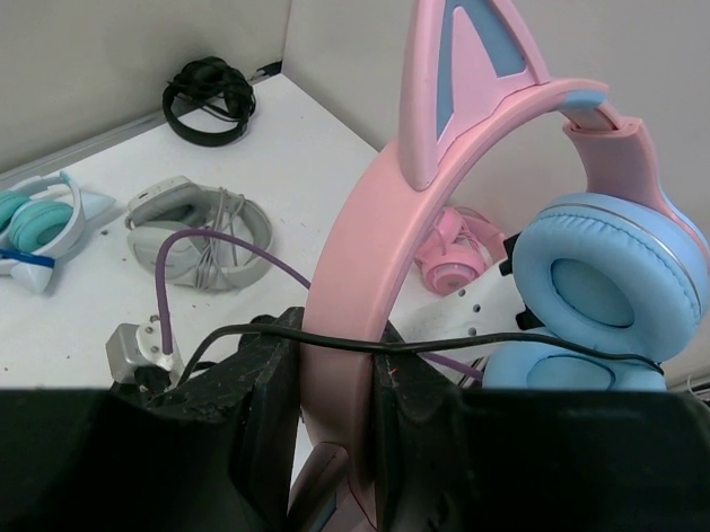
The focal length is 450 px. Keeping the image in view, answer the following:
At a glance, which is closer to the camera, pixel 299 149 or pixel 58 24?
pixel 58 24

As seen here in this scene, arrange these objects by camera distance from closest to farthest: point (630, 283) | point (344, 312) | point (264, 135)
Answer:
point (344, 312) < point (630, 283) < point (264, 135)

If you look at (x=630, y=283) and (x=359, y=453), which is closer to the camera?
(x=359, y=453)

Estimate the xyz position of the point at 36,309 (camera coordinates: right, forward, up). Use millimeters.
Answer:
(-430, 592, -59)

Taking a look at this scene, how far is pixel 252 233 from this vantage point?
2.382 ft

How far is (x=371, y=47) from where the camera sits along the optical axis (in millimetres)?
835

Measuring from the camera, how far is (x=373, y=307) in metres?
0.10

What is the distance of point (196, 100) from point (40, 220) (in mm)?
391

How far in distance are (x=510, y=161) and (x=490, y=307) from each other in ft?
1.71

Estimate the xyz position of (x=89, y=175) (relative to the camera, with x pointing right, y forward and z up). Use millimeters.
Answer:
(-436, 723, 149)

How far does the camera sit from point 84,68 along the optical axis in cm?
67.9

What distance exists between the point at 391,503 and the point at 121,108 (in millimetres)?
885

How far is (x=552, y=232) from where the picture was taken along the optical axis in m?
0.19

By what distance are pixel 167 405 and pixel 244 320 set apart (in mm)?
615

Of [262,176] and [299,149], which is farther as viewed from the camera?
[299,149]

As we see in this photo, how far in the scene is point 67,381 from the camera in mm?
558

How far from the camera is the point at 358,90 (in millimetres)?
915

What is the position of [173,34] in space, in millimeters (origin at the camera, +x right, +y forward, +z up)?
(-311, 756, 397)

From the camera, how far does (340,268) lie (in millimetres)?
112

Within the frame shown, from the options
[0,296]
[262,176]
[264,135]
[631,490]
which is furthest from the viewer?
[264,135]

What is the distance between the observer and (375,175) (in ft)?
0.37

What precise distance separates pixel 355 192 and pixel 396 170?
0.041 ft

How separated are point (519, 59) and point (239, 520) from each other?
4.81 inches
